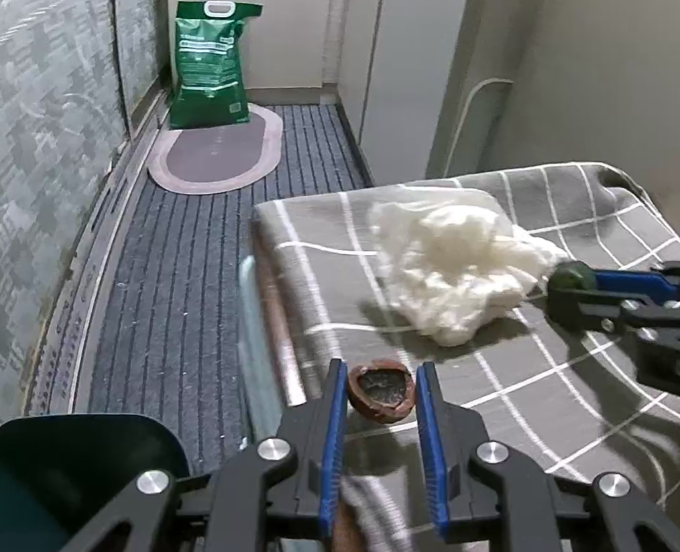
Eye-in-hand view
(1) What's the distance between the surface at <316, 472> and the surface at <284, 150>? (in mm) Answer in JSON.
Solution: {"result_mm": 1134}
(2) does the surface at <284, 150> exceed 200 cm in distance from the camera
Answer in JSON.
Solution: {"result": false}
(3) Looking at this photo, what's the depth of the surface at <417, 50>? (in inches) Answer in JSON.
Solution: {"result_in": 23.4}
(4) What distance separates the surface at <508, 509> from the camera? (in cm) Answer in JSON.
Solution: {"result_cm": 6.0}
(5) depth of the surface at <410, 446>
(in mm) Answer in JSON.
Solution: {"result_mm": 128}
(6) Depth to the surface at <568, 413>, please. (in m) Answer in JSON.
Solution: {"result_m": 0.140}
